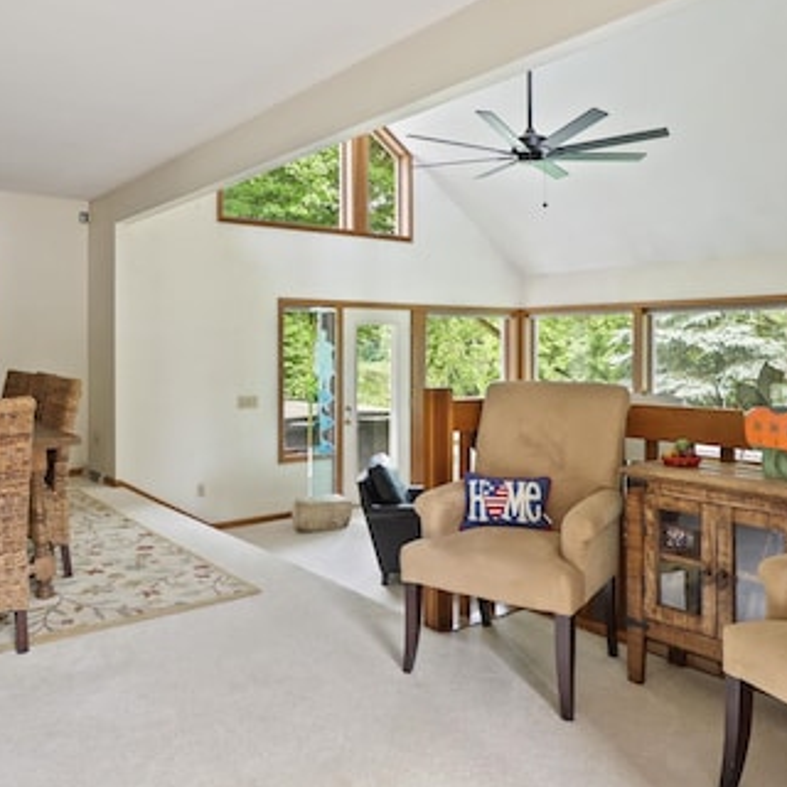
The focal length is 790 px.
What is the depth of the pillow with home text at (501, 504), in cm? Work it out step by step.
Endpoints: (464, 501), (549, 501)
Real span ≈ 31.6 cm
Span in the image = 549 - 464 = 85 px
Depth = focal length * real span / span in the image = 790 * 31.6 / 85 = 293.7 cm
